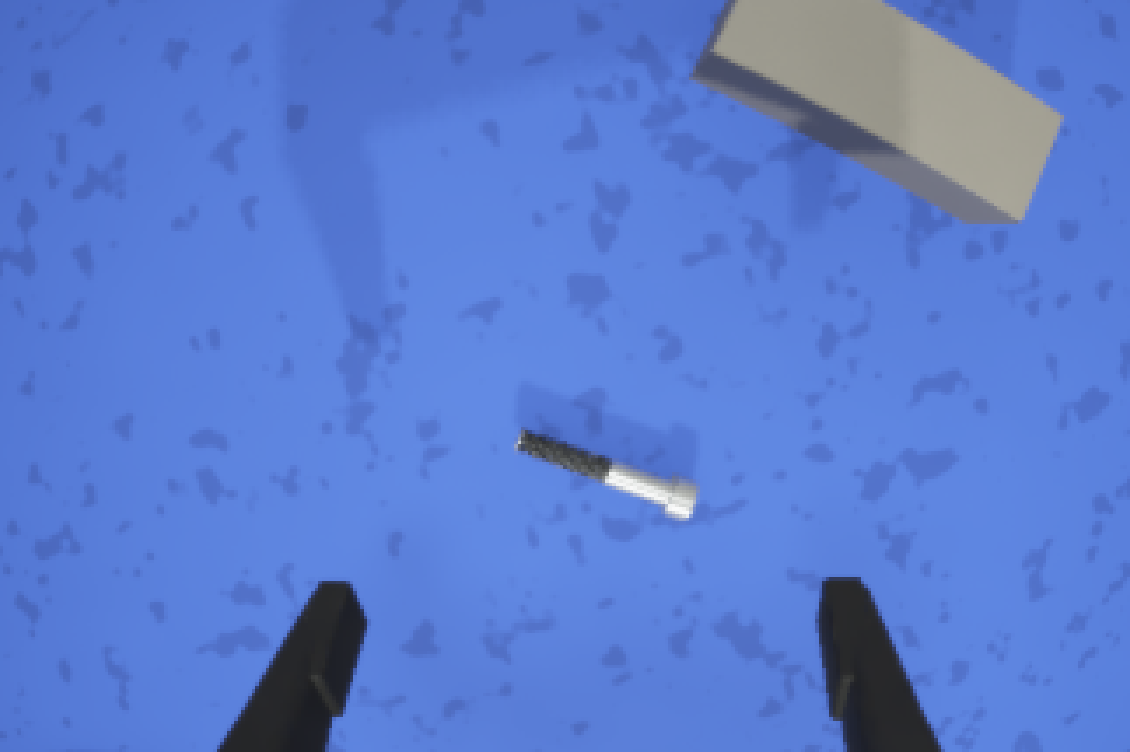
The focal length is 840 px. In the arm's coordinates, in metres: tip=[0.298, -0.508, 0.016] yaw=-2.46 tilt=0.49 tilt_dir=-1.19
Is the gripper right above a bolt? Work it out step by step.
Bolt: pixel (613, 473)
Going straight down, the gripper lands at: (573, 527)
Error right in the image: about 0.009 m
Error up in the image: about 0.014 m
Image right, in the arm's axes = (cos(yaw), sin(yaw)) = (cos(-2.46), sin(-2.46)) = (-0.777, -0.630)
Image up, in the arm's axes = (-sin(yaw), cos(yaw)) = (0.630, -0.777)
Move = error right * image right + error up * image up = 0.009 * (-0.777, -0.630) + 0.014 * (0.630, -0.777) = (0.002, -0.017) m
New position = tip + move = (0.298, -0.508) + (0.002, -0.017) = (0.300, -0.525) m
Distance to move = sqrt(0.002^2 + (-0.017)^2) = 0.017 m
Lined up (within 0.02 m)? 0.017 < 0.02, so yes
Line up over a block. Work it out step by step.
Block: pixel (879, 89)
Going straight down, the gripper lands at: (573, 527)
Error right in the image: about 0.060 m
Error up in the image: about 0.091 m
Image right, in the arm's axes = (cos(yaw), sin(yaw)) = (cos(-2.46), sin(-2.46)) = (-0.777, -0.630)
Image up, in the arm's axes = (-sin(yaw), cos(yaw)) = (0.630, -0.777)
Move = error right * image right + error up * image up = 0.060 * (-0.777, -0.630) + 0.091 * (0.630, -0.777) = (0.011, -0.109) m
New position = tip + move = (0.298, -0.508) + (0.011, -0.109) = (0.309, -0.617) m
Distance to move = sqrt(0.011^2 + (-0.109)^2) = 0.110 m
Lined up before the move (within 0.02 m)? 0.110 >= 0.02, so no
